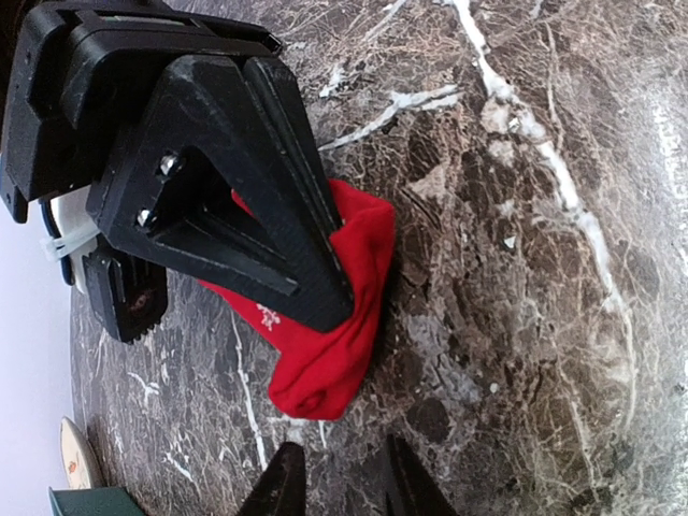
### What distance separates point (424, 124) from the camera? I need it in cm.
13.4

### What distance separates point (481, 176) from the camera? I need it in cm.
11.8

### What distance separates point (289, 367) from the camera? I need it in cm.
11.0

